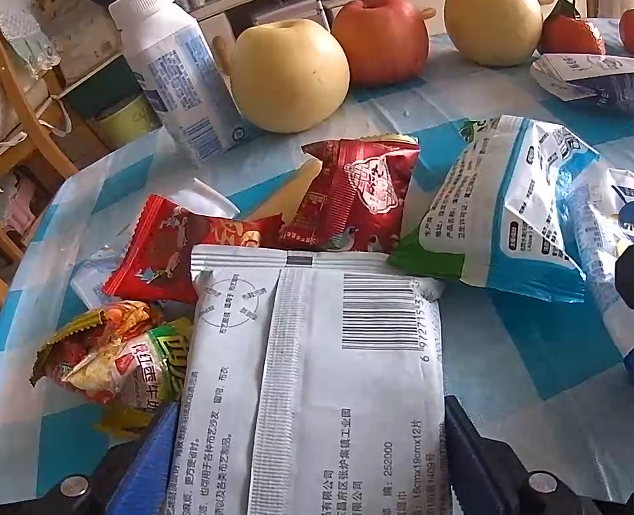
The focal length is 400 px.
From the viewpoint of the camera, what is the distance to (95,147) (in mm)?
1352

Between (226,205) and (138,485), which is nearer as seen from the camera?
(138,485)

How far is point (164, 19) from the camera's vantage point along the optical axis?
19.7cm

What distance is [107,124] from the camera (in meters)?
1.22

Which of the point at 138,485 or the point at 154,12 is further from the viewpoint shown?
the point at 154,12

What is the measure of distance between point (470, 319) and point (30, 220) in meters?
1.76

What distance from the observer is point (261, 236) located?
161 mm

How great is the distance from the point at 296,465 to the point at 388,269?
7.6cm

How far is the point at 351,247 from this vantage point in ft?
0.50

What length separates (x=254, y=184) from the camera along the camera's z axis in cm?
23.2

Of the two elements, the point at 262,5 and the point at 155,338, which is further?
the point at 262,5

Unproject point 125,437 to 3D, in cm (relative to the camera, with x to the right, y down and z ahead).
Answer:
(-8.2, 7.4, 14.2)

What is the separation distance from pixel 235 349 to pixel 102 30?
1442mm

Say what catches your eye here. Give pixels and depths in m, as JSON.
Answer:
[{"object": "white bottle", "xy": [176, 69], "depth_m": 0.217}, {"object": "apple", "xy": [379, 40], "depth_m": 0.240}, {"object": "barcode", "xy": [379, 312], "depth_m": 0.121}]

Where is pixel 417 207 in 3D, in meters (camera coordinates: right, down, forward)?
(0.047, -0.024, 0.182)

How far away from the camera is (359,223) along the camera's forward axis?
0.496ft

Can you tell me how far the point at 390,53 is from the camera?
24.6 centimetres

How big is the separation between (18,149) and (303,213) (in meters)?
1.24
